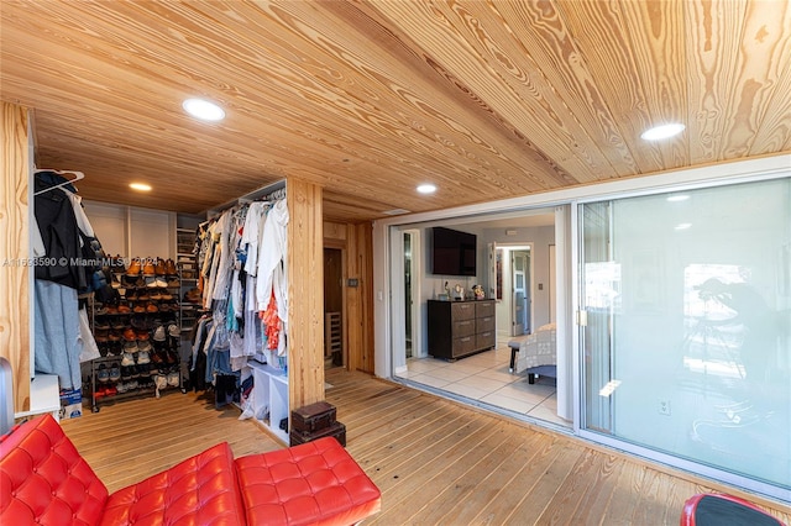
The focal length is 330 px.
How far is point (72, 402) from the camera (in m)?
3.02
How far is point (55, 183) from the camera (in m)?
1.89
